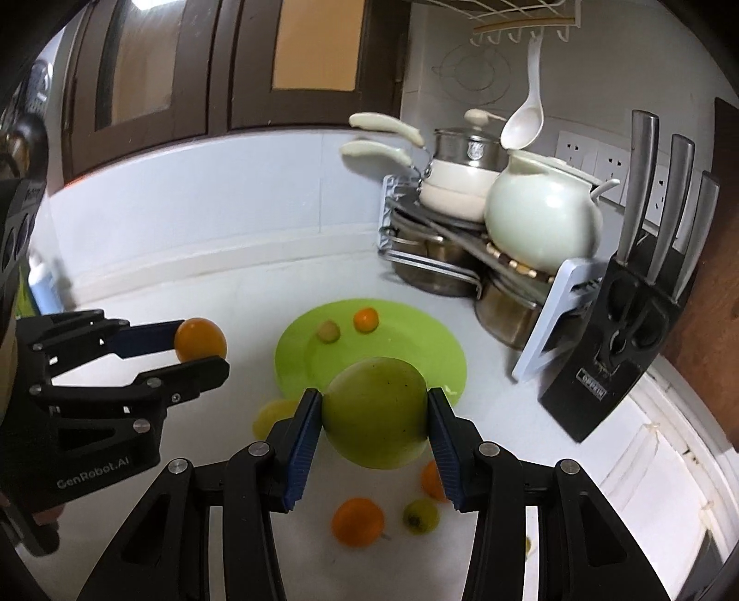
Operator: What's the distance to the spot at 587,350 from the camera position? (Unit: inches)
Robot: The depth is 9.6 in.
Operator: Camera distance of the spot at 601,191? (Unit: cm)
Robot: Close to 21.1 cm.
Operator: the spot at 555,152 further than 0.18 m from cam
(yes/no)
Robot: yes
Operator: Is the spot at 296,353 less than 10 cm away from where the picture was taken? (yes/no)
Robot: no
